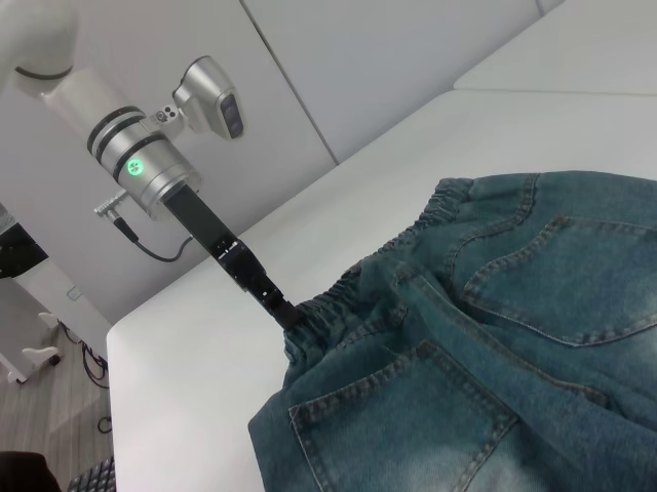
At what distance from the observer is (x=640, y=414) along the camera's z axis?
1.009 ft

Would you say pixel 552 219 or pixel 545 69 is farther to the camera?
pixel 545 69

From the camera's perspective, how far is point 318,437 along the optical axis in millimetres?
420

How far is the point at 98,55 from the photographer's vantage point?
0.729 m

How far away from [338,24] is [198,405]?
52.6 centimetres

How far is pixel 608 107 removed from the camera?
59.7 cm

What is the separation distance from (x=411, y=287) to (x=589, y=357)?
0.498 feet

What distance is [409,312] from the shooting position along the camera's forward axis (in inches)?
18.57

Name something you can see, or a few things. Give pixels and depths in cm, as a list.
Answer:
- floor [61,409]: 278.4 cm

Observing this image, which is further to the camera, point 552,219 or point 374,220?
point 374,220

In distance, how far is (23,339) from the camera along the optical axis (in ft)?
11.961

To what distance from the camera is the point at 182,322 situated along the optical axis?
71.7cm

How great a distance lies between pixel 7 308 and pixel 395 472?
3.751 meters

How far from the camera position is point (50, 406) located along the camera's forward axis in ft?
9.413

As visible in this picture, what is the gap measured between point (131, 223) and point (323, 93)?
0.310 m

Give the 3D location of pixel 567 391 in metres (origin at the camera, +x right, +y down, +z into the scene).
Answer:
(0.119, 0.074, 0.321)

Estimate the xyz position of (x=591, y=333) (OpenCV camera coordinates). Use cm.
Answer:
(15.0, 5.0, 36.7)

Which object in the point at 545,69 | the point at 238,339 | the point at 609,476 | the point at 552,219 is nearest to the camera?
the point at 609,476
